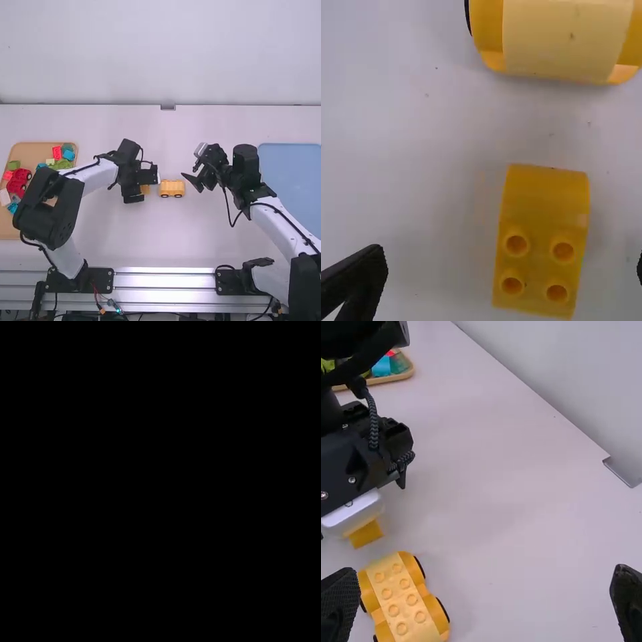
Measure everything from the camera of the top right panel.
The end effector points straight at the small yellow brick located at (541, 221) after shifting 0.4 inches right and 0.6 inches up.
From where the picture was taken, the small yellow brick located at (541, 221) is about 3.5 inches away.
